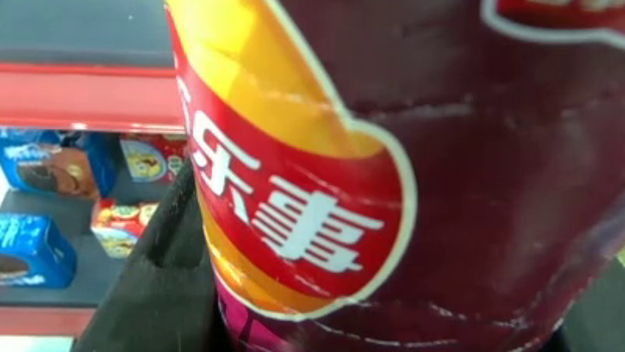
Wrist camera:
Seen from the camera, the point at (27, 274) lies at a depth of 24.6 in.
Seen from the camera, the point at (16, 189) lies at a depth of 28.6 in.
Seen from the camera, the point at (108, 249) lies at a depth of 26.0 in.
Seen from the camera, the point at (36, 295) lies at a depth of 25.5 in.
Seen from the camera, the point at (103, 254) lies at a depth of 26.8 in.
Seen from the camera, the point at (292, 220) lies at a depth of 2.2 in.
